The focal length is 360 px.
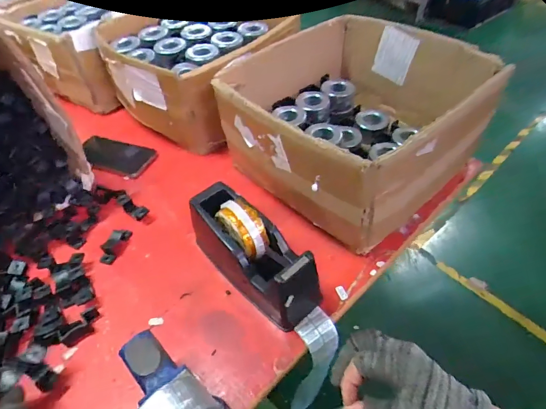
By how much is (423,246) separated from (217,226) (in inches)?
47.72

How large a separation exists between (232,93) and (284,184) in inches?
5.88

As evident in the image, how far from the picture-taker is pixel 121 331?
0.47 metres

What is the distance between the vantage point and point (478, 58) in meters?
0.50

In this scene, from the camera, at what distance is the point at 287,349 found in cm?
43.2

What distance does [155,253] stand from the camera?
1.850 ft

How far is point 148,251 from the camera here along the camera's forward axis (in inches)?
22.29

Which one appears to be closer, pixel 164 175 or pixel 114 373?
pixel 114 373

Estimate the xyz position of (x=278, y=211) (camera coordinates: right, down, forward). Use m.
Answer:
(0.010, 0.011, 0.598)

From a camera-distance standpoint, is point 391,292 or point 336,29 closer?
point 336,29

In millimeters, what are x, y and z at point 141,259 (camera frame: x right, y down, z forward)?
(-202, 85, 553)

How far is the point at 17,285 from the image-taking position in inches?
19.69

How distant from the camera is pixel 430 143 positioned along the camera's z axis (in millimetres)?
425

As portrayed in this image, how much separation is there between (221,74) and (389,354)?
1.475ft

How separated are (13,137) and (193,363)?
0.48 m

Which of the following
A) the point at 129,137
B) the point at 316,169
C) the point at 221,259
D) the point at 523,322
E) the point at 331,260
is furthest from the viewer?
the point at 523,322

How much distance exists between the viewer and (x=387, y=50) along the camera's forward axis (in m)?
0.62

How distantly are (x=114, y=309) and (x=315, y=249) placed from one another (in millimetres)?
304

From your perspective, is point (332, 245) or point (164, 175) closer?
point (332, 245)

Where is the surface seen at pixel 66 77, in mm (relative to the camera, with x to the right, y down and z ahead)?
(-459, -284, 799)

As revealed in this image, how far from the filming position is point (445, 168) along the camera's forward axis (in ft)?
1.64

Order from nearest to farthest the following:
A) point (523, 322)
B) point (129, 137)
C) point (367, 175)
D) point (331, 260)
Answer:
point (367, 175)
point (331, 260)
point (129, 137)
point (523, 322)

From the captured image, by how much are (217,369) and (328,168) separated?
27.5 cm
